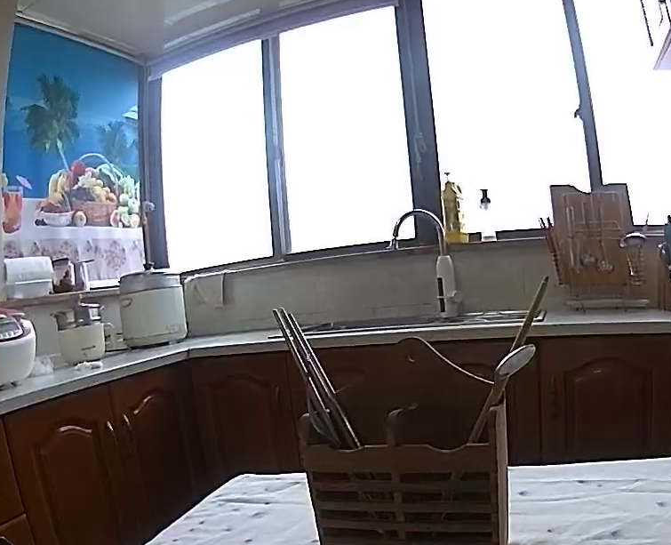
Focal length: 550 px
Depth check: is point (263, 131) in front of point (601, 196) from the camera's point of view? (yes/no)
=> no
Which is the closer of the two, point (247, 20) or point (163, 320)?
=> point (163, 320)
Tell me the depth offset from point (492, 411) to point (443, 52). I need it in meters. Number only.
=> 1.80
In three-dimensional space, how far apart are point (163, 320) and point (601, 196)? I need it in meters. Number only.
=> 1.62
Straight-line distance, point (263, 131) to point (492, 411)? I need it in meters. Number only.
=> 2.27
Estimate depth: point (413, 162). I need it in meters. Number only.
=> 2.17
